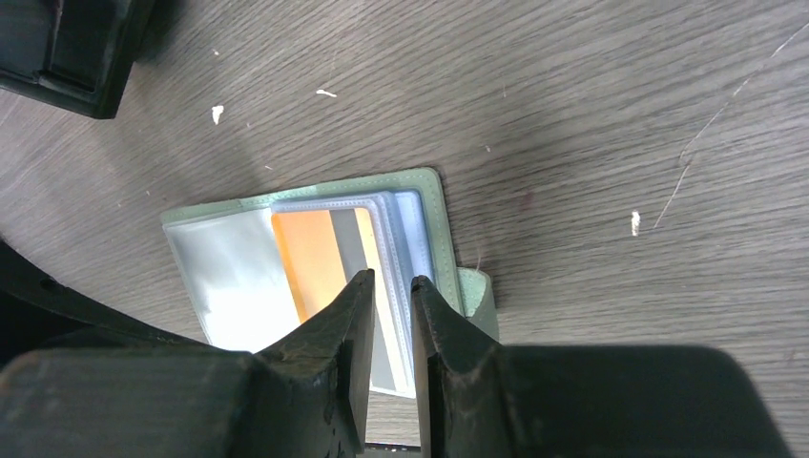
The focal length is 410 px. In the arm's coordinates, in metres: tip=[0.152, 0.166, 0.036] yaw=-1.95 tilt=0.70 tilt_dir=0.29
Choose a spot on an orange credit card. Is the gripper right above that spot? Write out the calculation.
Orange credit card: pixel (310, 253)
Where the gripper would land: (413, 265)
Gap right in the picture ~ -0.048 m
Gap up in the picture ~ -0.002 m
Picture right, in the arm's axes = (cos(yaw), sin(yaw)) = (cos(-1.95), sin(-1.95)) = (-0.370, -0.929)
Picture up, in the arm's axes = (-sin(yaw), cos(yaw)) = (0.929, -0.370)
Move = gap right * picture right + gap up * picture up = -0.048 * (-0.370, -0.929) + (-0.002) * (0.929, -0.370) = (0.016, 0.045) m
Target = tip + move = (0.152, 0.166) + (0.016, 0.045) = (0.168, 0.211) m
Distance to move = sqrt(0.016**2 + 0.045**2) = 0.048 m
Lined up (within 0.02 m)? 0.048 >= 0.02, so no
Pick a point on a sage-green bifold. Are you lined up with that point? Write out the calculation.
Sage-green bifold: pixel (431, 206)
Where the gripper would land: (413, 265)
Gap right in the picture ~ 0.005 m
Gap up in the picture ~ 0.023 m
Picture right, in the arm's axes = (cos(yaw), sin(yaw)) = (cos(-1.95), sin(-1.95)) = (-0.370, -0.929)
Picture up, in the arm's axes = (-sin(yaw), cos(yaw)) = (0.929, -0.370)
Move = gap right * picture right + gap up * picture up = 0.005 * (-0.370, -0.929) + 0.023 * (0.929, -0.370) = (0.020, -0.013) m
Target = tip + move = (0.152, 0.166) + (0.020, -0.013) = (0.172, 0.153) m
Distance to move = sqrt(0.020**2 + (-0.013)**2) = 0.024 m
Lined up (within 0.02 m)? 0.024 >= 0.02, so no
